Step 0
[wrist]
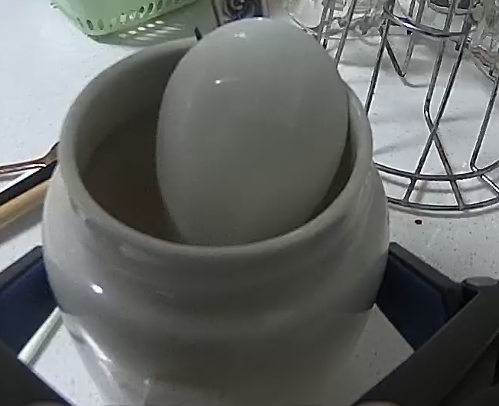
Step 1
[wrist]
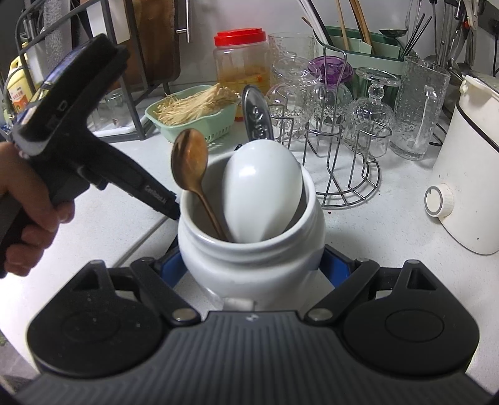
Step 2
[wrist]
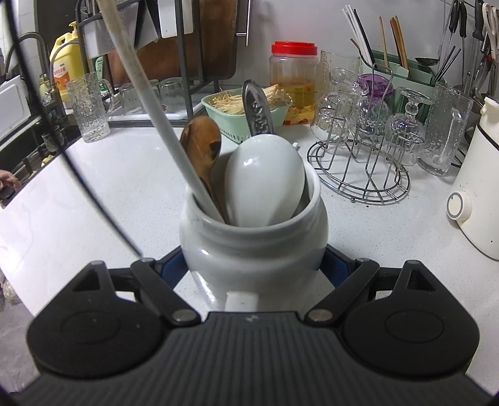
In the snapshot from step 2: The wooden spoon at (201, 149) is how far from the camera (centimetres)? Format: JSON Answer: {"result_cm": 10.0}
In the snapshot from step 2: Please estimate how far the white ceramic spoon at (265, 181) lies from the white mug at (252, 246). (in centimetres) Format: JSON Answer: {"result_cm": 3.1}
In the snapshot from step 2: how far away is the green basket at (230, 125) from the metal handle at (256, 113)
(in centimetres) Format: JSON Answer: {"result_cm": 24.1}
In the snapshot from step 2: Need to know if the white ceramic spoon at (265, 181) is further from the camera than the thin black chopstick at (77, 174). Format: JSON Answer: {"result": false}
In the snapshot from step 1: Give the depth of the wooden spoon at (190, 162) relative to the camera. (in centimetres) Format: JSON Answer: {"result_cm": 9.9}
